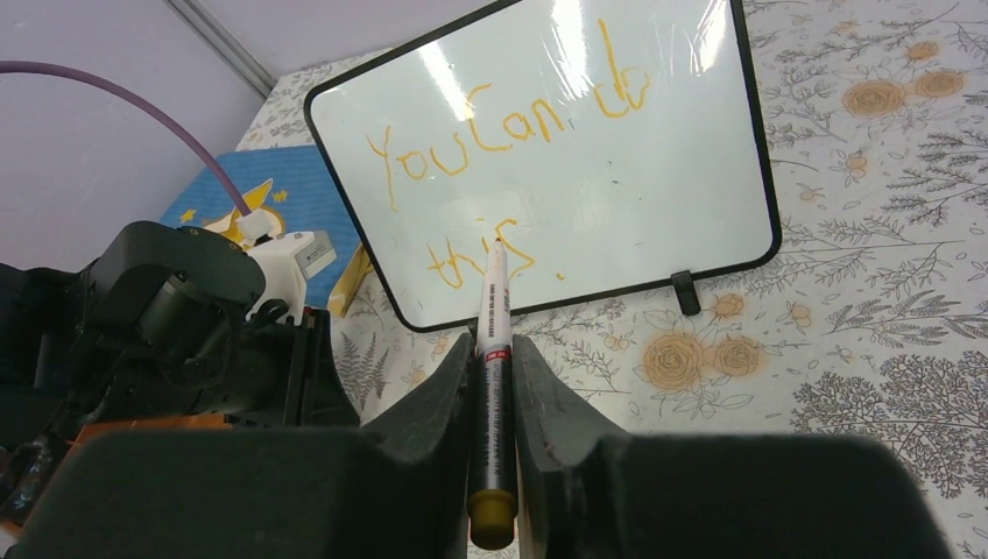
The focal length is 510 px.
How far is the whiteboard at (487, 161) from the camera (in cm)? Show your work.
Real size ≈ 29.6 cm
Opposite edges: (340, 190), (757, 110)
Size in the image = √((757 - 340)² + (190 - 110)²) = 425 px
Depth = focal length × real size / size in the image = 510 × 29.6 / 425 = 35.5 cm
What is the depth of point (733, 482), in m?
0.032
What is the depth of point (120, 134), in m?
0.728
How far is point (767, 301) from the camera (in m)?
0.348
